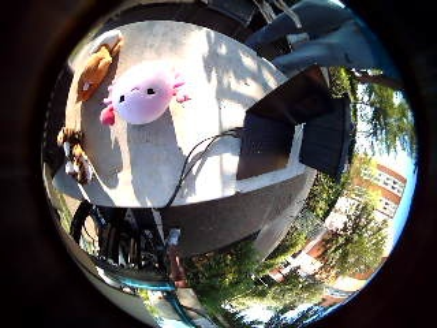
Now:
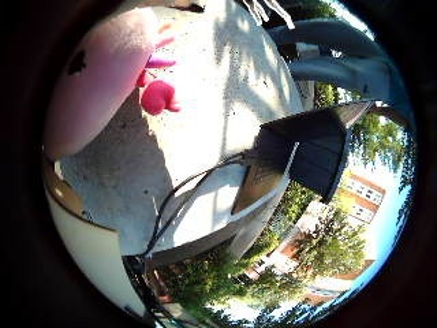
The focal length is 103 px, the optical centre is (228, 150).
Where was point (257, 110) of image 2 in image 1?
[242, 102]
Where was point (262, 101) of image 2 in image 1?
[246, 96]
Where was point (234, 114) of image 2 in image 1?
[224, 107]
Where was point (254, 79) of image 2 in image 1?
[236, 84]
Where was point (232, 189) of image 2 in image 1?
[234, 157]
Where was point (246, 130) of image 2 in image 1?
[235, 116]
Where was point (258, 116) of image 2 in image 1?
[244, 106]
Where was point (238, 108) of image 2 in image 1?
[227, 103]
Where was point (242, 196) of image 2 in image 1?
[243, 164]
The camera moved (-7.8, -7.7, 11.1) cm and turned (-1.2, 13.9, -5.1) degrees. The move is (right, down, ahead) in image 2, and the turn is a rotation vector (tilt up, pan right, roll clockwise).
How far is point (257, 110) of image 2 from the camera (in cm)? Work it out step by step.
In image 1: (242, 102)
Lens distortion: small
Without the rotation = (242, 102) rotated by (1.2, -13.9, 5.1) degrees = (221, 100)
Shift in x = 221 − 257 = -36 px
Pixels from centre = 221 − 228 = -7 px
Depth = (focal length × move right − pixels from centre × move ahead) ÷ shift = (103 × (-7.8) − (-7) × 11.1) ÷ (-36) = (-803.4 − (-77.7)) ÷ (-36) = -725.7 ÷ (-36) = 20.2 cm
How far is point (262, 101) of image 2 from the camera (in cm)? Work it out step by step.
In image 1: (246, 96)
Lens distortion: too large to triangulate
Estimated depth ≈ 21.0 cm
